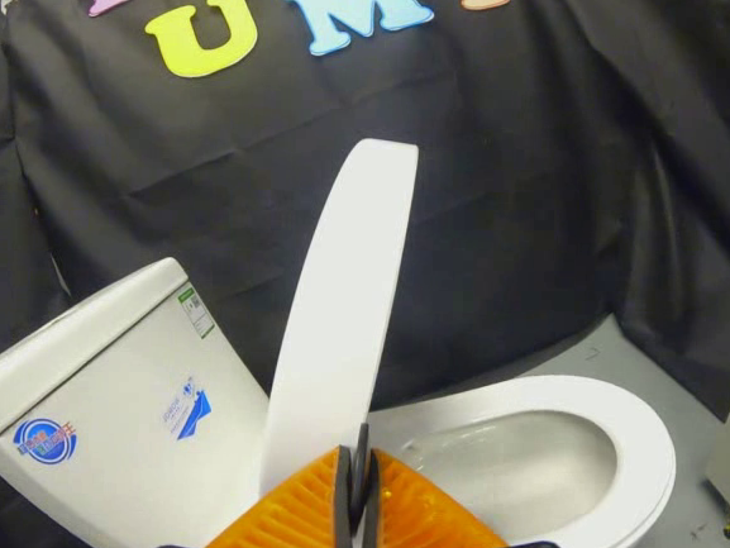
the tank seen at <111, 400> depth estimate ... 0.31 meters
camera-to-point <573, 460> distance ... 0.38 meters
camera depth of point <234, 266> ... 1.09 meters
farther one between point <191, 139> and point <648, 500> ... Point <191, 139>
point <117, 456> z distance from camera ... 0.28 meters
